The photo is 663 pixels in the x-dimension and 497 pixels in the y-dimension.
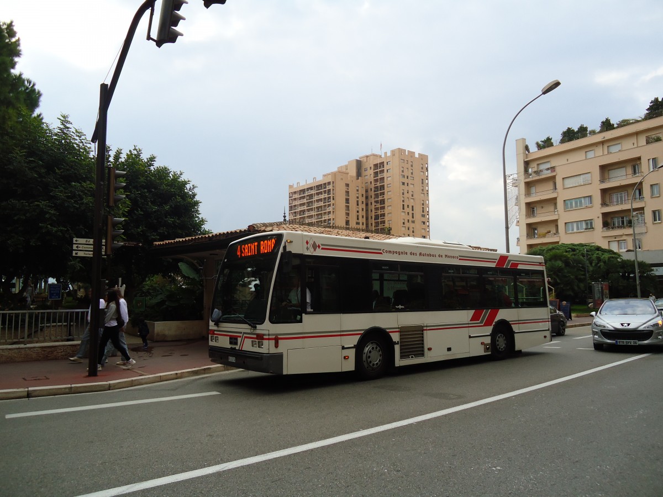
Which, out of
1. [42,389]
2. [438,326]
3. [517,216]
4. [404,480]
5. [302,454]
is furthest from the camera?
[517,216]

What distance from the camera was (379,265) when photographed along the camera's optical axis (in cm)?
957

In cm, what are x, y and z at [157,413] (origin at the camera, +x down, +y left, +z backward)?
(239, 251, -664)

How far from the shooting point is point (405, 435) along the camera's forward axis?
5.38 meters

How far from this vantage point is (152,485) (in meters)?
3.94

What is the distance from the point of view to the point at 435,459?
179 inches

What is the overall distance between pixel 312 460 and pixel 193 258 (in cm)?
1531

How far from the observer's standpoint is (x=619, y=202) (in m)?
53.2

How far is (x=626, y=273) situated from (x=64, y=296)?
1782 inches

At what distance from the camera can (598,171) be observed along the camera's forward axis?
54.8 metres

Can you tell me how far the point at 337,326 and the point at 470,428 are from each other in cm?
349

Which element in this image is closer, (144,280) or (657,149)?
(144,280)

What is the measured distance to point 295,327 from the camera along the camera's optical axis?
8133 millimetres

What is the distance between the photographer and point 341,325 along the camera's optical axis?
875 cm

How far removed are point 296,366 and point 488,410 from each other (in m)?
3.23

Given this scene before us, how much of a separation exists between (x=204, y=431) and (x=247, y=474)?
1.68 metres

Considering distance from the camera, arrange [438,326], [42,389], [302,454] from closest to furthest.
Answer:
[302,454], [42,389], [438,326]

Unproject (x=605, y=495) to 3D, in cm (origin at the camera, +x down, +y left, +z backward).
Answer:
(203, -226, -378)

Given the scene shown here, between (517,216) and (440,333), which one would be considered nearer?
(440,333)

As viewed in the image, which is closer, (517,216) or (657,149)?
(657,149)

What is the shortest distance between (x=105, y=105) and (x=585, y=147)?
5996 centimetres

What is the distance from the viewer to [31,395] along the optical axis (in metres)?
8.12

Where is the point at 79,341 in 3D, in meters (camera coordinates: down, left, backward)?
(2.45, 6.65, -12.11)
